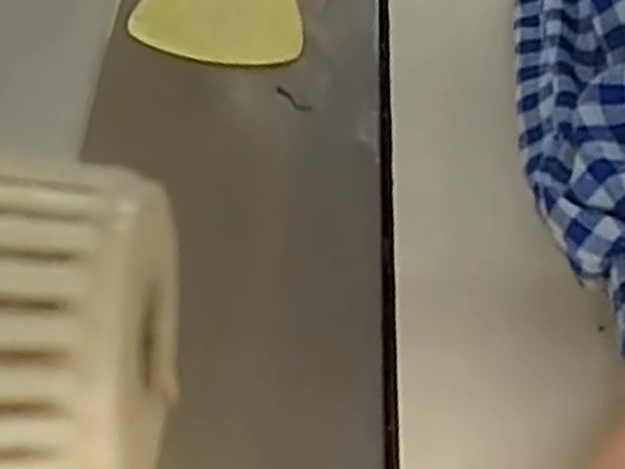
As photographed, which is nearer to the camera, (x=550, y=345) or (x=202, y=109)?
(x=550, y=345)

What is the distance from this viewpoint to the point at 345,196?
0.292 metres

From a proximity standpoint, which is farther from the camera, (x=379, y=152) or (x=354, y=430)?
(x=379, y=152)

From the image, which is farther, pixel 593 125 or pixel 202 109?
pixel 202 109

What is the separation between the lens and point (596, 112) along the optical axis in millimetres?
240

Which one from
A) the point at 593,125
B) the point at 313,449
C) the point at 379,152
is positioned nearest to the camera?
the point at 593,125

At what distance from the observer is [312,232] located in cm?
29.0

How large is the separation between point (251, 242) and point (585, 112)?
10.4cm

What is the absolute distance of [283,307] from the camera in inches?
11.17

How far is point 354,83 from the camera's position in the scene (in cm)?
30.6

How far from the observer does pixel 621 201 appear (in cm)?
23.0

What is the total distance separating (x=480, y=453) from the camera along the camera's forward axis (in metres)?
0.249

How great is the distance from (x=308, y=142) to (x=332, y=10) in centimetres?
5.1

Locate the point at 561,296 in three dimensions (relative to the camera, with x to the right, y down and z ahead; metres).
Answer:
(0.070, 0.017, 0.276)

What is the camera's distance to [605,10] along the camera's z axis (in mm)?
257

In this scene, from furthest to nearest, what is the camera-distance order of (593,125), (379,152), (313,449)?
(379,152), (313,449), (593,125)

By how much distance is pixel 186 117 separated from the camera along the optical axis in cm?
30.1

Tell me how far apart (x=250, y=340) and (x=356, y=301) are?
0.031 metres

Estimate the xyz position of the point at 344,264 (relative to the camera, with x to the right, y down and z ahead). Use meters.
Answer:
(0.009, 0.008, 0.286)

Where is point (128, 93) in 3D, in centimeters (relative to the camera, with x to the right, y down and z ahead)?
(-5.7, -4.4, 30.3)

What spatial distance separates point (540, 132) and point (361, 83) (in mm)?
62

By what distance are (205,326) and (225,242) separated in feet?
0.082
